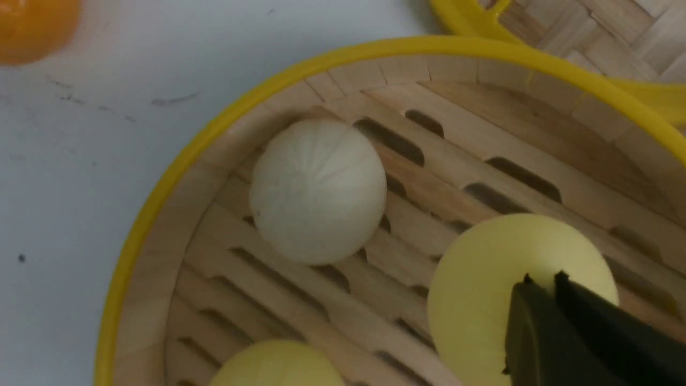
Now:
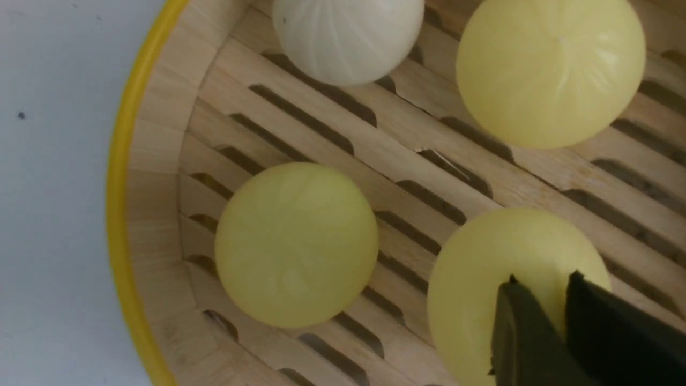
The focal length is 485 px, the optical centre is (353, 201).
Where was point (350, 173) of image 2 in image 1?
[326, 339]
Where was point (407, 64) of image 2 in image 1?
[377, 234]
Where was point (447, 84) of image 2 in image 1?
[416, 255]
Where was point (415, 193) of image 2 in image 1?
[387, 361]
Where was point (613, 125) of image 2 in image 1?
hidden
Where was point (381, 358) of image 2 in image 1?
out of view
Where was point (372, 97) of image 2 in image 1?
[345, 265]
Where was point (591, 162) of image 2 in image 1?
hidden
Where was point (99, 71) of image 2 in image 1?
[97, 210]
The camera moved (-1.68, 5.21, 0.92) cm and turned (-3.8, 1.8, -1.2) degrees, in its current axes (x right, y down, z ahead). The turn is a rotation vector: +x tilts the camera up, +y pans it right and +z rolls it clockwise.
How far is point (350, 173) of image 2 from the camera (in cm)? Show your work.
In image 1: (326, 339)
Lens distortion: small
With the camera's turn undone = (326, 339) rotated by (3.8, -1.8, 1.2) degrees = (309, 304)
Shift in y = 304 - 173 = 131 px
Pixels from centre = 304 - 201 = 103 px
Depth = (focal length · move down - pixels from centre · move ahead) / shift = (485 · 5.21 - 103 · 0.92) / 131 = (2526.85 - 94.76) / 131 = 2432.09 / 131 = 18.6 cm
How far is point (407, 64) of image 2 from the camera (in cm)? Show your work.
In image 1: (377, 234)
Lens distortion: small
With the camera's turn undone = (377, 234) rotated by (3.8, -1.8, 1.2) degrees = (361, 202)
Shift in y = 202 - 64 = 138 px
Pixels from centre = 202 - 201 = 1 px
Depth = (focal length · move down - pixels from centre · move ahead) / shift = (485 · 5.21 - 1 · 0.92) / 138 = (2526.85 - 0.92) / 138 = 2525.93 / 138 = 18.3 cm
